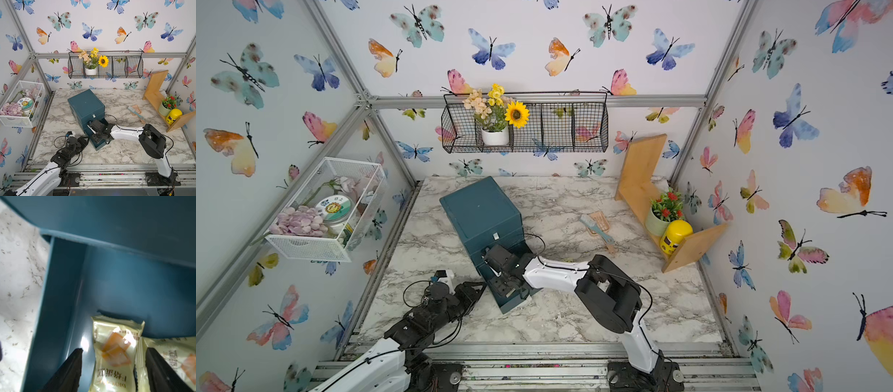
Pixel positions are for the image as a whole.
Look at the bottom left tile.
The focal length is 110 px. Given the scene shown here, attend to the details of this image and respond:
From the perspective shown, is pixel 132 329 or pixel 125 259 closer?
pixel 132 329

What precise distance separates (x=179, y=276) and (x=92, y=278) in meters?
0.10

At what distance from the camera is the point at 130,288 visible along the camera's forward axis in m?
0.12

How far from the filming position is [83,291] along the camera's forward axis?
13.0cm

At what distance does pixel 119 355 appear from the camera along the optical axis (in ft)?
0.32

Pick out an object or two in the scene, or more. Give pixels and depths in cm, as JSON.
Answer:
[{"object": "cookies", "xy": [115, 345], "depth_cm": 9.8}, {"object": "drawer", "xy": [58, 291], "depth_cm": 9.2}]

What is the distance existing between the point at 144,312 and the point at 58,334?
0.09m

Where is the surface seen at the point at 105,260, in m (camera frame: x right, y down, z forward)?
(0.010, -0.037, 0.129)

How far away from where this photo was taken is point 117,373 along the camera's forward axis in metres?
0.09

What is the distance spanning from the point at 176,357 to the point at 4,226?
0.769 ft

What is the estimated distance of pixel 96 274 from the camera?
0.13 metres

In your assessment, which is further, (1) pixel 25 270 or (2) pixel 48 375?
(1) pixel 25 270

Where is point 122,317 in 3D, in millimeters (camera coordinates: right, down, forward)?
(28, 25, 122)

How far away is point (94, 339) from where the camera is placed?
0.342 ft

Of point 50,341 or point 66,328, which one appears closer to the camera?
point 50,341

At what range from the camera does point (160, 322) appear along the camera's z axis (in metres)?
0.12

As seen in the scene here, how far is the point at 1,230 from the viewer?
150 mm
